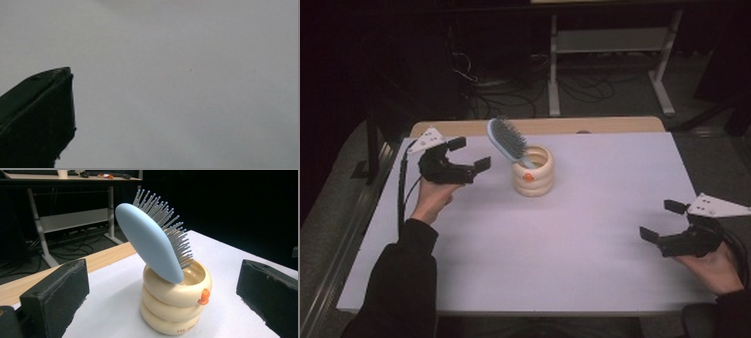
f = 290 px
So how far away from us is the spot at (x=3, y=25) in this picture, in inches? Reply in plain English.
Estimated at 12.6 inches.

So how far away from us is the spot at (x=45, y=109) in this picture, in inches? Reply in plain English.
2.9 inches or so.

At what distance from the camera does the spot at (x=112, y=75) appear, in inches? Reply in plain English.
I'd estimate 9.5 inches.

I'd like the distance from the camera to the spot at (x=202, y=9). I need it in inches. Reply in plain English.
Depth: 11.4 inches.

Which is nearer in depth, the spot at (x=247, y=47) or the spot at (x=292, y=86)? Reply in plain English.
the spot at (x=292, y=86)

